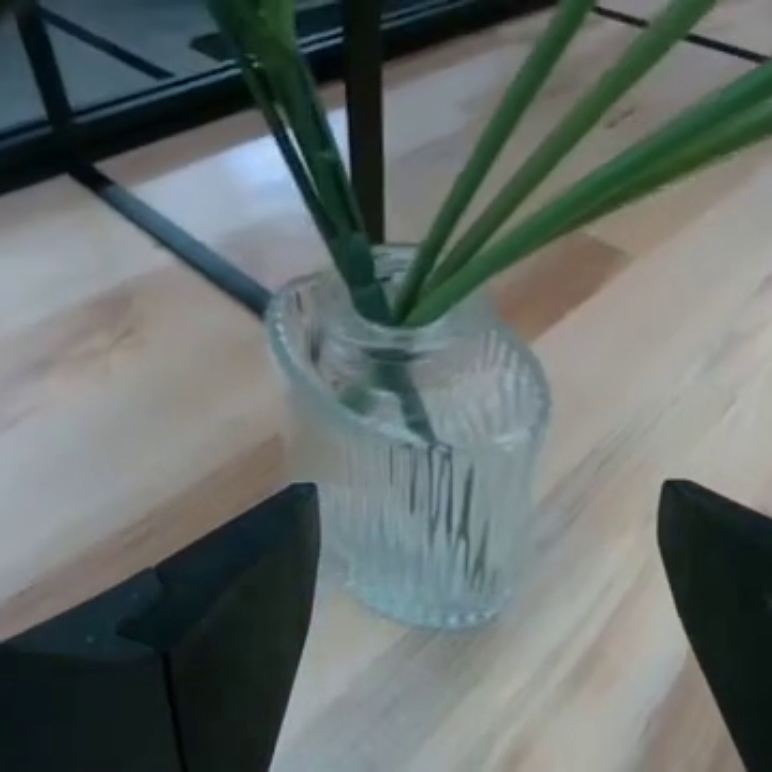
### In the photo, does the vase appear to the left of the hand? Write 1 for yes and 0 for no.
1

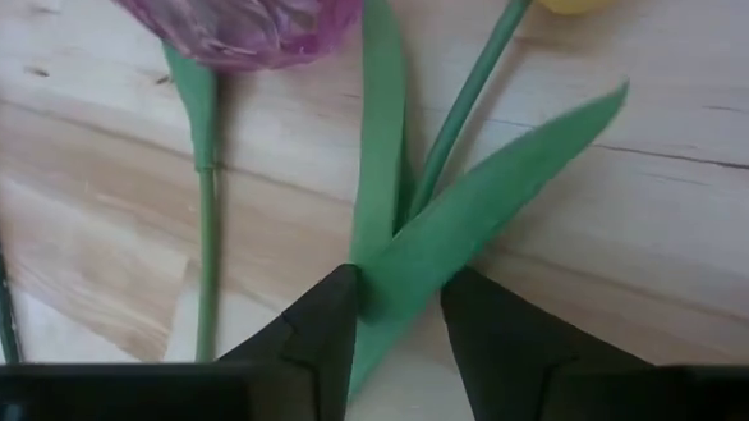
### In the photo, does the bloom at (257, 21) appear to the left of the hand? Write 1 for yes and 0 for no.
1

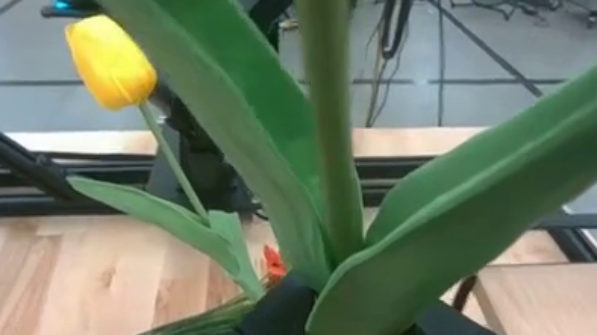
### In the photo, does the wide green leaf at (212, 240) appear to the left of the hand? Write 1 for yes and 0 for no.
1

